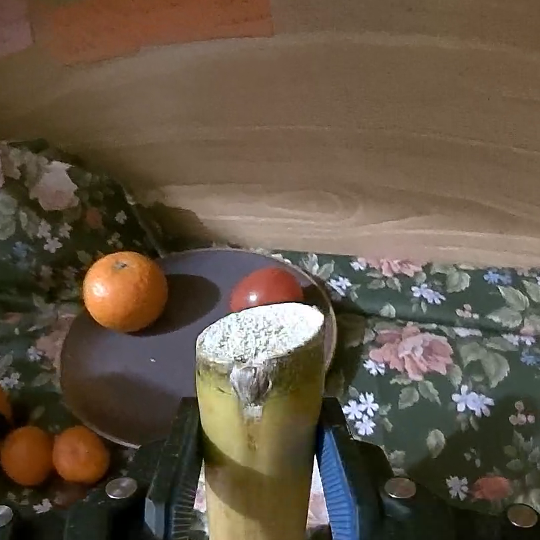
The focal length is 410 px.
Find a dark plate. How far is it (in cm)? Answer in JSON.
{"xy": [108, 383], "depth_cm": 26.3}
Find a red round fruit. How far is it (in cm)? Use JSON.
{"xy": [268, 286], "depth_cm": 26.2}
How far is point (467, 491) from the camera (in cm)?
18.9
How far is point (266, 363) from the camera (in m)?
0.094
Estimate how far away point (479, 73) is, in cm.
23.4
